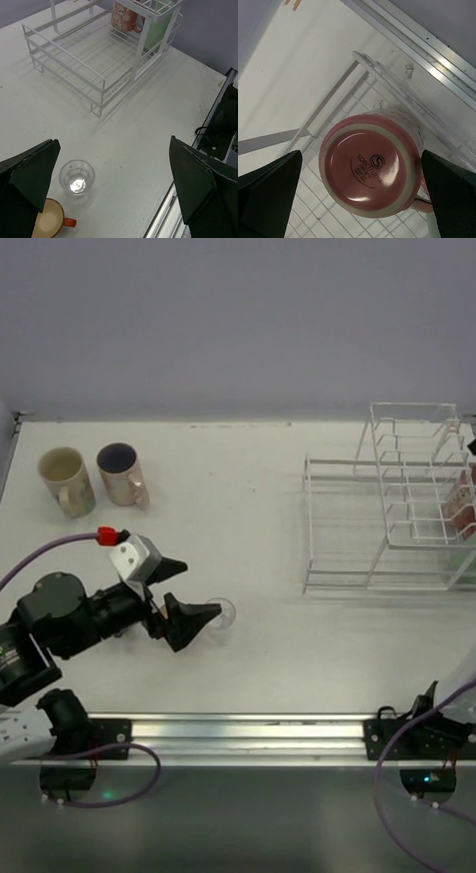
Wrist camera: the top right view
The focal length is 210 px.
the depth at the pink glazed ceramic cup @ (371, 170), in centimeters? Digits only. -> 16.1
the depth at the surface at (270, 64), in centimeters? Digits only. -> 37.7
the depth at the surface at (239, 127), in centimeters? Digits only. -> 41.8
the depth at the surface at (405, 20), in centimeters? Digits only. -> 30.9
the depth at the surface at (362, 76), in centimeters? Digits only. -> 32.0
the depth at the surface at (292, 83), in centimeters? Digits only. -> 36.4
